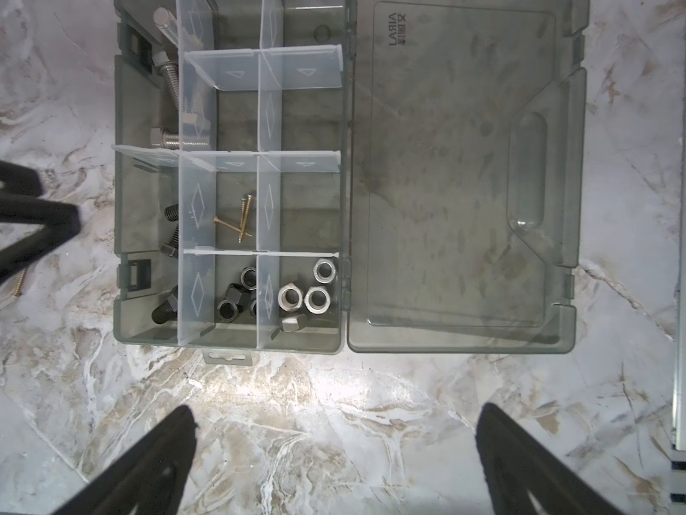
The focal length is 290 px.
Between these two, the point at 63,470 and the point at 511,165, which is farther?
the point at 63,470

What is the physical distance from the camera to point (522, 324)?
0.271m

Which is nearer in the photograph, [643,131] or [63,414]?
[643,131]

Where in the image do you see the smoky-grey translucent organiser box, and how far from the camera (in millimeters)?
(121, 179), 243 millimeters

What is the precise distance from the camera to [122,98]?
241 millimetres

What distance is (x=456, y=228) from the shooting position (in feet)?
0.890

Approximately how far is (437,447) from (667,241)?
10.59 inches

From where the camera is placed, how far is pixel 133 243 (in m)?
0.255

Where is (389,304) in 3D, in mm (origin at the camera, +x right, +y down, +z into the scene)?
(44, 42, 277)

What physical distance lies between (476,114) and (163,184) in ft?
1.009

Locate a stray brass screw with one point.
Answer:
(19, 284)

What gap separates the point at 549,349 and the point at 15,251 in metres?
0.374

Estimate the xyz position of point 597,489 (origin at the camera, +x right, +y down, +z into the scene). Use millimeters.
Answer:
(235, 199, 272)

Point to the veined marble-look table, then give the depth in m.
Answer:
(21,111), 0.292 m

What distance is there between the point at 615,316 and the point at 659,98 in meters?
0.182

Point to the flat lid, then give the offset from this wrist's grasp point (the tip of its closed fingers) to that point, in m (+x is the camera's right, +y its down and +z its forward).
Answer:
(443, 179), offset (0.096, -0.118, 0.176)

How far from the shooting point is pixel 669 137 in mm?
259

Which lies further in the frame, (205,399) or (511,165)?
(205,399)

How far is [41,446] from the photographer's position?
304mm

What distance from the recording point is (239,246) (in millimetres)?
283

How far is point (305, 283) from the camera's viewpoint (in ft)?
0.925
